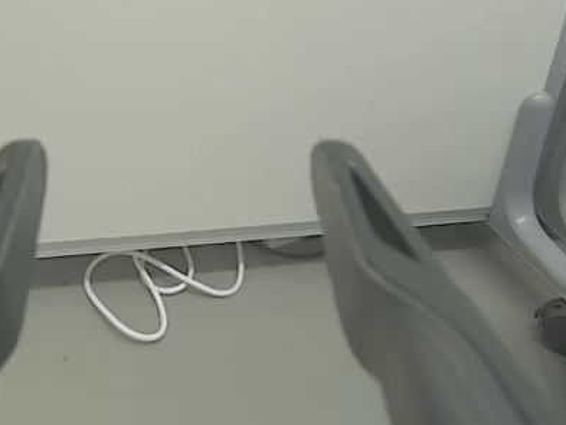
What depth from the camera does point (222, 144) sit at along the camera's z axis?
0.77 metres

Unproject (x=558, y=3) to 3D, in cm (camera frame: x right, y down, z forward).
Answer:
(30.7, -23.3, 79.4)

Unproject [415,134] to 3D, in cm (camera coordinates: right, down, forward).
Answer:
(15.5, -9.2, 84.1)

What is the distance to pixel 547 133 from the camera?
2.999 feet

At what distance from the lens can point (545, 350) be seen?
85.2cm

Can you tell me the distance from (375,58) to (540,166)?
30.5 centimetres

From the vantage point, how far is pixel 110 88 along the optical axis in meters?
0.69

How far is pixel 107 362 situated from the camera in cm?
75.4

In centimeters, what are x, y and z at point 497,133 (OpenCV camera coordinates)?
(25.9, -9.8, 87.9)

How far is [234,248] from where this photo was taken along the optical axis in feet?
3.08

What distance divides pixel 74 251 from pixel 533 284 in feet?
1.88

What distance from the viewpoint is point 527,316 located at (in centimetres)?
90.2

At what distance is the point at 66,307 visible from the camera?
812 mm

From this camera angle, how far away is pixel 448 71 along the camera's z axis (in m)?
0.80

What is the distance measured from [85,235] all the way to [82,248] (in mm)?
18
